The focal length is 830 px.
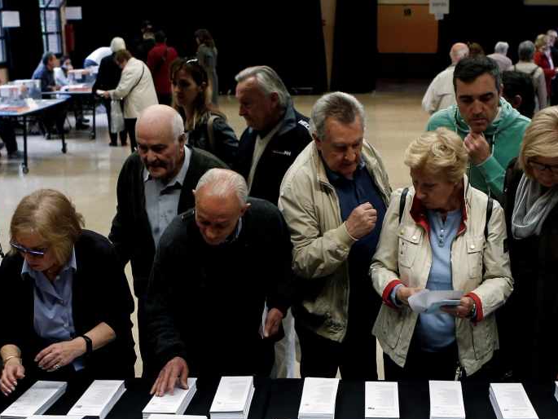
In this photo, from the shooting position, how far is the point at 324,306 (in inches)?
115

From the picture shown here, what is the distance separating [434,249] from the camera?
2.65 meters

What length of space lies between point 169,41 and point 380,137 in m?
8.88

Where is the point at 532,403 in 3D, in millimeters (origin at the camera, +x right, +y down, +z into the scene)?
(716, 551, 2422)

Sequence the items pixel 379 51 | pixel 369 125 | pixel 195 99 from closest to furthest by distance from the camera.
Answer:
1. pixel 195 99
2. pixel 369 125
3. pixel 379 51

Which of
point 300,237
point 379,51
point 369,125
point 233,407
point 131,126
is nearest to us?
point 233,407

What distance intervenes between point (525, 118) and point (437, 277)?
1.12m

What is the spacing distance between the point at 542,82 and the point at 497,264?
6.40 meters

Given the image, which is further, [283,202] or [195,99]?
[195,99]

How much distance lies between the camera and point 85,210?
304 inches

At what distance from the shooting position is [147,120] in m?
2.97

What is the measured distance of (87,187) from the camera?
8.76m

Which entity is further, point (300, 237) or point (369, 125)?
point (369, 125)

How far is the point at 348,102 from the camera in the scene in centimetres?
285

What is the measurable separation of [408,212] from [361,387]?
57 centimetres

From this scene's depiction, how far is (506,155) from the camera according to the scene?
135 inches

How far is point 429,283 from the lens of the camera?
104 inches

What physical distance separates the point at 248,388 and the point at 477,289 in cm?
76

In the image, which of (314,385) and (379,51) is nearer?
(314,385)

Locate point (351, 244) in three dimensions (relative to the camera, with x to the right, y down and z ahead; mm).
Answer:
(236, 113, 2754)

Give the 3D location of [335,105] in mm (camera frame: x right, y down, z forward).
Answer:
(188, -352, 2827)

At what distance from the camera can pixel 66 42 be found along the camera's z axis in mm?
16684

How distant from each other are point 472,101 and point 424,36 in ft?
60.4
